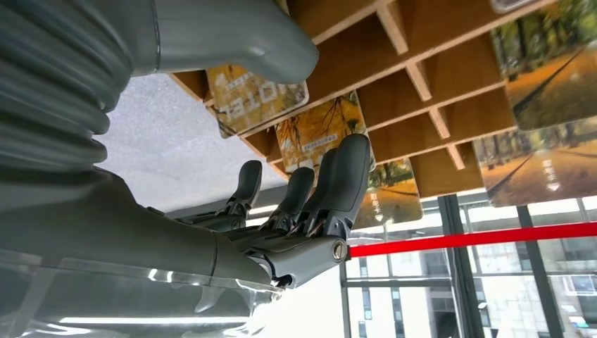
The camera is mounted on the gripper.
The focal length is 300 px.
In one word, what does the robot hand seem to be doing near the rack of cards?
Reaching
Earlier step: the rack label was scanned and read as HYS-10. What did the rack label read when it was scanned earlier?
The rack label read HYS-10.
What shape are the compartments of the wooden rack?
The compartments are roughly rectangular.
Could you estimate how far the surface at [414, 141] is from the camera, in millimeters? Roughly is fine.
The camera is 165 mm from the surface at [414, 141].
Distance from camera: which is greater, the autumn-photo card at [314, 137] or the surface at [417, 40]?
It's the autumn-photo card at [314, 137].
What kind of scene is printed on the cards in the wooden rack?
autumn trees and leaves
